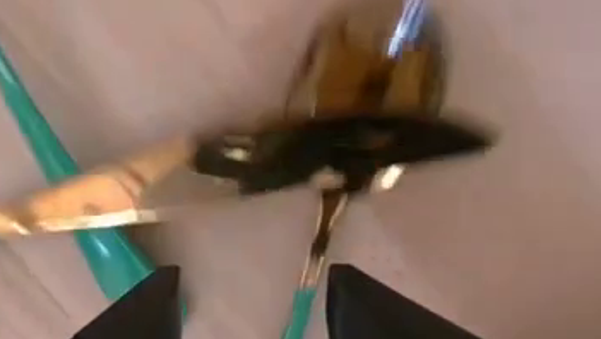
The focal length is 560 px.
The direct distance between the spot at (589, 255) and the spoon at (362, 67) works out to seven centimetres.
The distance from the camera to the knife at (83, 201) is fourteen centimetres.
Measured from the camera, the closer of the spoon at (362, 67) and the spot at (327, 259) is the spoon at (362, 67).
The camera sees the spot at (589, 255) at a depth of fourteen centimetres.
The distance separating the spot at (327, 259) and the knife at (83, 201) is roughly seven centimetres.
